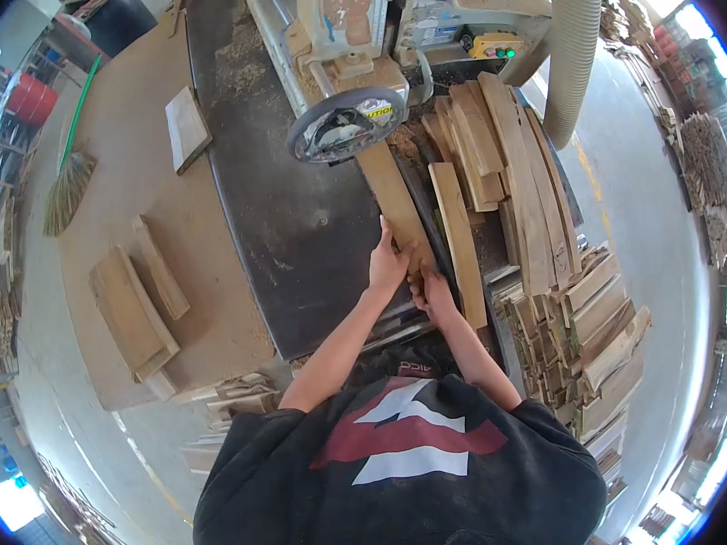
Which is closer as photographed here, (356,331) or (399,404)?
(399,404)

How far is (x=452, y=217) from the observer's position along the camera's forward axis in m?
0.53

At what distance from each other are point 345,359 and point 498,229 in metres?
0.46

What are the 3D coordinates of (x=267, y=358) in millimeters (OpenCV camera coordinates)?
(-222, 204, 608)

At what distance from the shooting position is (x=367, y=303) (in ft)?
1.61

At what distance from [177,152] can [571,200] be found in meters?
1.09

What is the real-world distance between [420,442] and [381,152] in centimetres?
54.5

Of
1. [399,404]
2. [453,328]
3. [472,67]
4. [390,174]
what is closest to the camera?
[399,404]

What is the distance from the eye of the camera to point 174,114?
55.4 cm

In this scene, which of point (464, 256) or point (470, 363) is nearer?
point (470, 363)

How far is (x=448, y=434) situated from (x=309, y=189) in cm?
53.5

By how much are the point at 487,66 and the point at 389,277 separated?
737mm

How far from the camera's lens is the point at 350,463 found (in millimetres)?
234

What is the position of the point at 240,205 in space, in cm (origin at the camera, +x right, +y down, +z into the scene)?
(-28.0, -15.2, 58.2)

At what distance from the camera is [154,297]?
56.6 cm

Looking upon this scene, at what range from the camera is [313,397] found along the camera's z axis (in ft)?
1.38

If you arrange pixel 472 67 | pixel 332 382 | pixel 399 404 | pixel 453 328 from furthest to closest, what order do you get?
pixel 472 67, pixel 453 328, pixel 332 382, pixel 399 404

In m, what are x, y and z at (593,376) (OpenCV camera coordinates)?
(0.772, 0.352, 0.648)

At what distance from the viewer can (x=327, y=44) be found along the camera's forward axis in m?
0.35

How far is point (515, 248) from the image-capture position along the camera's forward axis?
578mm

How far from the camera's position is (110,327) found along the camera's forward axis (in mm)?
479

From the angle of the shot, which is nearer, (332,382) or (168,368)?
(332,382)

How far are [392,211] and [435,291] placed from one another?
7.34 inches
